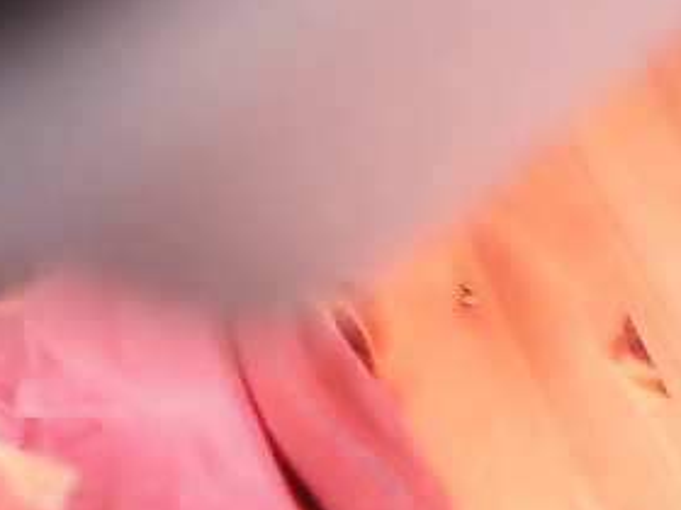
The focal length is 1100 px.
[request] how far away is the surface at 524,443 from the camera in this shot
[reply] 33.9 centimetres
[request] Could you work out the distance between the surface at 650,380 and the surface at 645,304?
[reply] 2.6 centimetres
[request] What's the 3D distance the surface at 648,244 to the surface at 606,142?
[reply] 4.0 centimetres
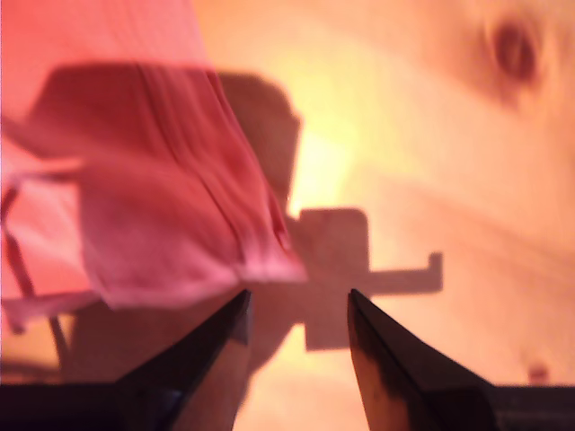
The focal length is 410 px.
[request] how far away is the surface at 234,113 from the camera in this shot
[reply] 17.3 centimetres
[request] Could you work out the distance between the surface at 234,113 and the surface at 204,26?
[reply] 3.7 centimetres
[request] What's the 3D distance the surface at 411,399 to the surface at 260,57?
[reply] 14.3 centimetres
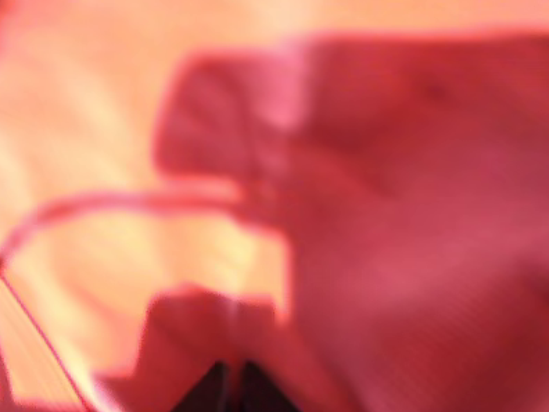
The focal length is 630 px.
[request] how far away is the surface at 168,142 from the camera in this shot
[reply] 14.5 centimetres
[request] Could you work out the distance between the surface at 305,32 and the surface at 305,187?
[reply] 3.4 centimetres
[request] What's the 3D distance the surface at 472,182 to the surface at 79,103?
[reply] 9.2 centimetres
